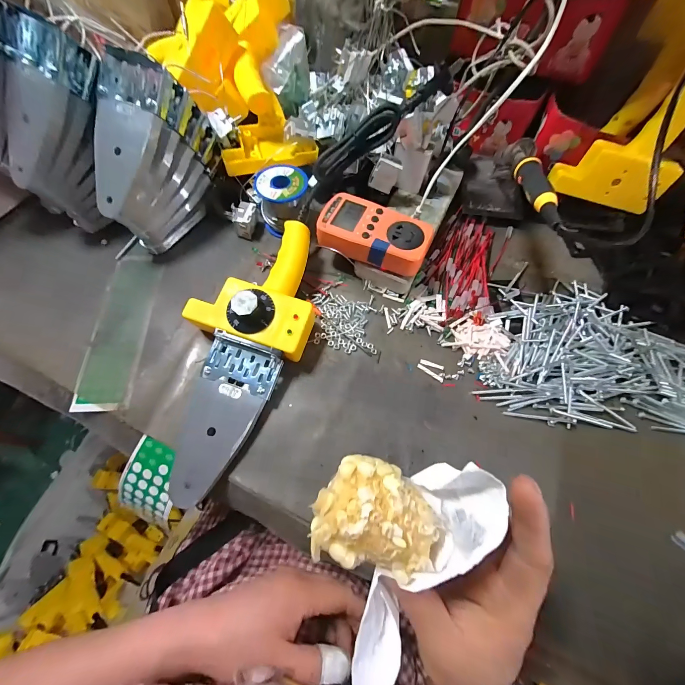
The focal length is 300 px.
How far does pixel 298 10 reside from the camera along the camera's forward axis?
0.419 m

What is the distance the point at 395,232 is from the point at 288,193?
0.142 metres

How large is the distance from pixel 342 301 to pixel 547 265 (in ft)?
0.942

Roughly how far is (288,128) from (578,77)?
41.4 centimetres

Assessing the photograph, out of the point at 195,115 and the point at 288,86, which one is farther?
the point at 288,86

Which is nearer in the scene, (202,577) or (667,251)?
(202,577)

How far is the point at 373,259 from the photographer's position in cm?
34.5

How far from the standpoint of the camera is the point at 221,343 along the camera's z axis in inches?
12.28

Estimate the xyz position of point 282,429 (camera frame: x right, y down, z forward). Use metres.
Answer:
(-0.062, 0.090, 0.309)

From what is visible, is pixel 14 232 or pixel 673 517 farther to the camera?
pixel 14 232

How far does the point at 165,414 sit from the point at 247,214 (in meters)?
0.264

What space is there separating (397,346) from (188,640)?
30.2 cm

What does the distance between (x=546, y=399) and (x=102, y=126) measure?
56.3 centimetres

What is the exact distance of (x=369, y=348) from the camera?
0.347 meters

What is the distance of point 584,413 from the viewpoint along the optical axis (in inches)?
12.71

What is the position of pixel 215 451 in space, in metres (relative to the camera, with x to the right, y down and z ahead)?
(-0.122, 0.105, 0.287)

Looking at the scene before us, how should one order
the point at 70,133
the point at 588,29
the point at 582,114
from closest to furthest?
the point at 70,133
the point at 588,29
the point at 582,114

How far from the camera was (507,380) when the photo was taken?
1.094 feet

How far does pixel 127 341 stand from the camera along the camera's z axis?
1.121 ft

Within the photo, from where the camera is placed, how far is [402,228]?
0.339 m

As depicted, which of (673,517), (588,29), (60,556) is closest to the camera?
(673,517)

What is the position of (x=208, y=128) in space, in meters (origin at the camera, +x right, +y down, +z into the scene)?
(-0.164, -0.262, 0.365)

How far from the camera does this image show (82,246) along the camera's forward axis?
394 mm
